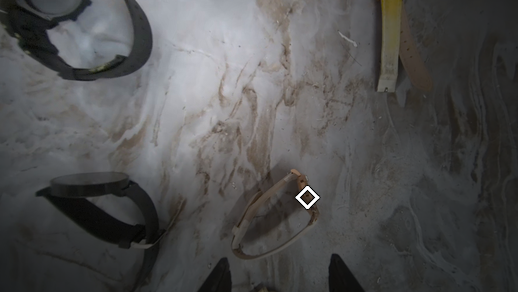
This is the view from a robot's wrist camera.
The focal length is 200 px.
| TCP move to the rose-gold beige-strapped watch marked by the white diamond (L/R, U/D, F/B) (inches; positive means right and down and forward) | [0.8, -0.1, 1.8] |
